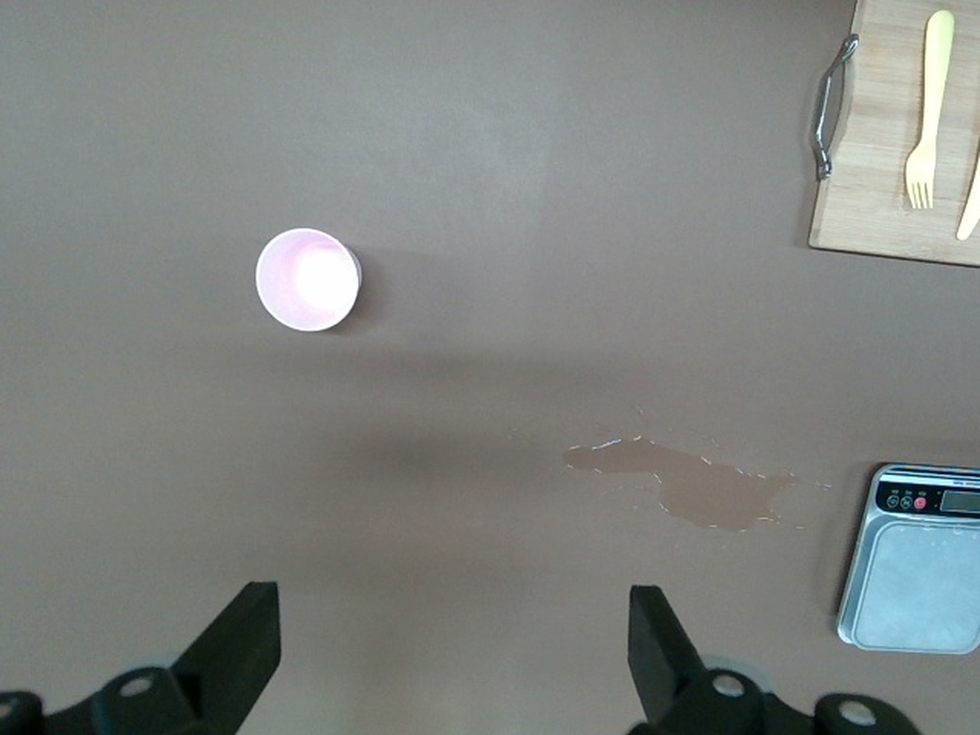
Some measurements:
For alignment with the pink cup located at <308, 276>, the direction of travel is left.
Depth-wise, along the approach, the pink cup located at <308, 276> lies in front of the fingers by 362 mm.
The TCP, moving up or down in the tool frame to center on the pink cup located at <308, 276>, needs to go 116 mm up.
